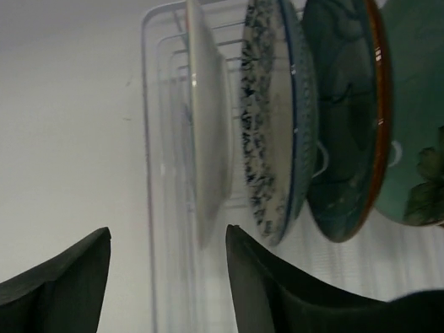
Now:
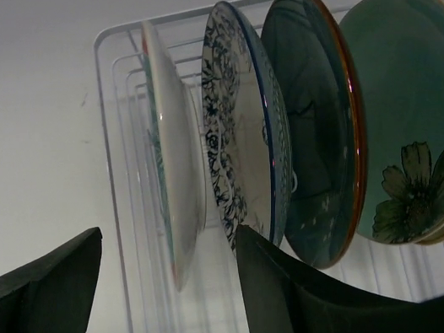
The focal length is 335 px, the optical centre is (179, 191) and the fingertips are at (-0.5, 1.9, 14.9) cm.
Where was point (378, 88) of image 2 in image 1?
[421, 74]
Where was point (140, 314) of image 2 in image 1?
[164, 286]
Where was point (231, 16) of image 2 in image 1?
out of view
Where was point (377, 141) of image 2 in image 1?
[416, 123]
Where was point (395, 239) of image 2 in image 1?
[425, 220]
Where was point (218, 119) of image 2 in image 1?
[254, 100]
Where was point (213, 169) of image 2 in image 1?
[246, 150]
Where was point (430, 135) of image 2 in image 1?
out of view
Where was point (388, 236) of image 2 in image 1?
[418, 218]
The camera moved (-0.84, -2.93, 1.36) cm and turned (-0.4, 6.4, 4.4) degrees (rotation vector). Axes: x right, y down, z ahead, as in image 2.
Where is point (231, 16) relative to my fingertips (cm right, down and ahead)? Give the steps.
Same point in image 1: out of view, so can't triangulate
Estimated depth ≈ 20.6 cm
Right of the camera = (x - centre x) · depth / focal length = (231 - 179) · 20.6 / 335 = 3.2 cm
Down from the camera = (y - centre y) · depth / focal length = (16 - 191) · 20.6 / 335 = -10.8 cm
Offset = (right, down, depth) - fingertips = (3.2, -10.8, 20.6) - (-0.5, 1.9, 14.9) = (3.7, -12.7, 5.7) cm
Is that point where the fingertips would close? no
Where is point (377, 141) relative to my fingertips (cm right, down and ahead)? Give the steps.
Same point in image 1: (416, 123)
Lens distortion: small
Corrected for the turn = (416, 123) rotated by (0.4, -6.4, -4.4) degrees = (359, 110)
Disparity in y = 110 - 141 = -31 px
Pixels from centre = 110 - 191 = -81 px
Depth = (focal length · move down - pixels from centre · move ahead) / disparity = (335 · (-2.93) - (-81) · 1.36) / (-31) = (-981.55 - (-110.16)) / (-31) = -871.39 / (-31) = 28.1 cm
Right of the camera ≈ 16.8 cm
Down from the camera ≈ -4.3 cm
Offset = (right, down, depth) - fingertips = (16.8, -4.3, 28.1) - (-0.5, 1.9, 14.9) = (17.3, -6.2, 13.2) cm
Is that point where the fingertips would close? no
